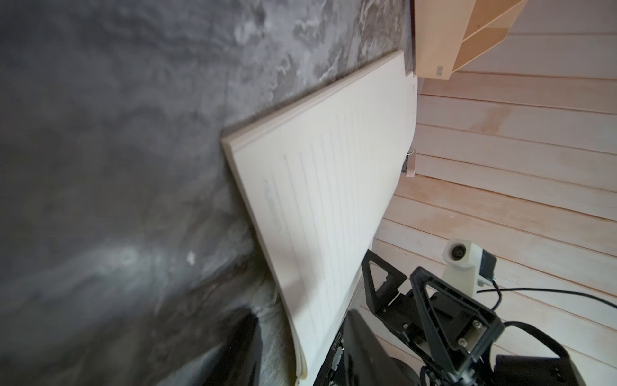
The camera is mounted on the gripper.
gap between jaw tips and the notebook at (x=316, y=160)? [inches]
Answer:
about 2.6 in
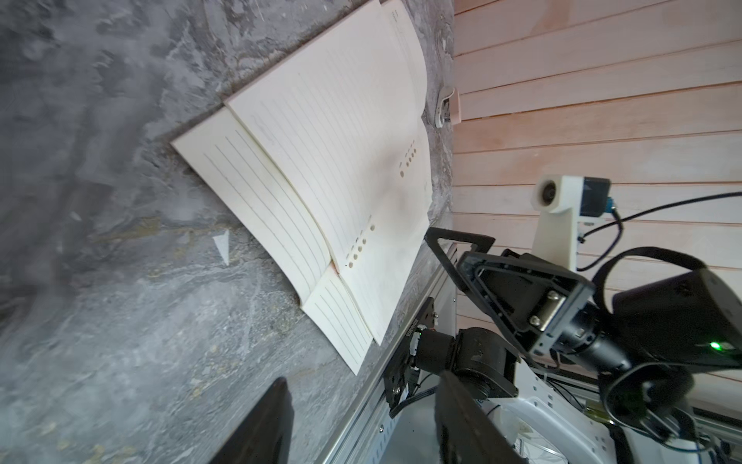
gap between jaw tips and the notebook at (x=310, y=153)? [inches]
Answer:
about 5.9 in
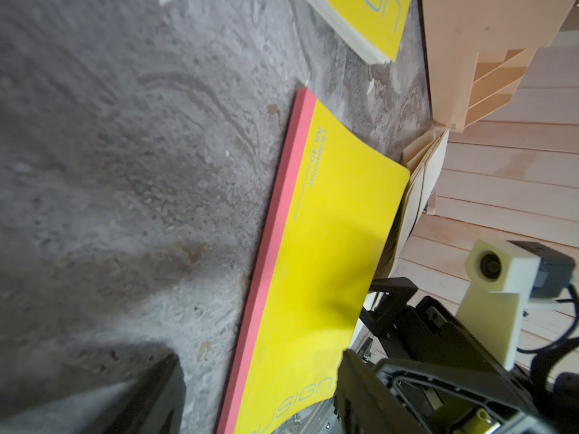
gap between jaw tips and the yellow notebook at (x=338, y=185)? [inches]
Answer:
about 3.9 in
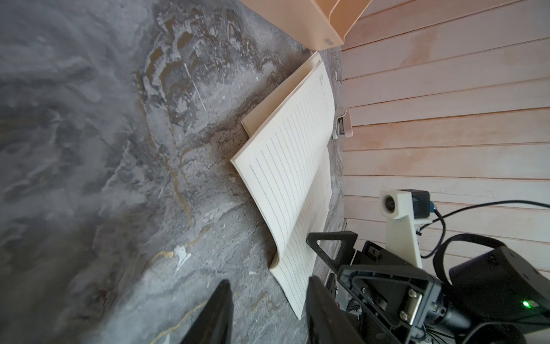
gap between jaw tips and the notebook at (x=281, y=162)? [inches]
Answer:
about 3.7 in
